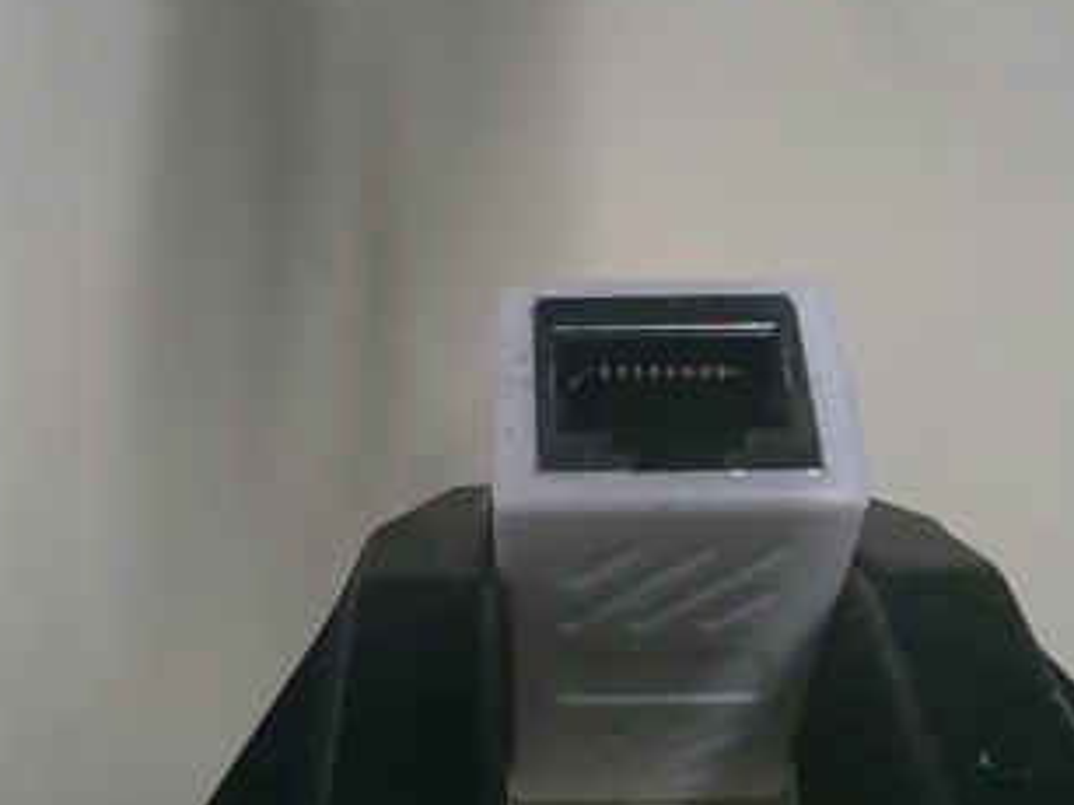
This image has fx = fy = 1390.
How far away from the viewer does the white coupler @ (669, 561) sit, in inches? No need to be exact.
3
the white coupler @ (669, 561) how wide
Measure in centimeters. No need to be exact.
2
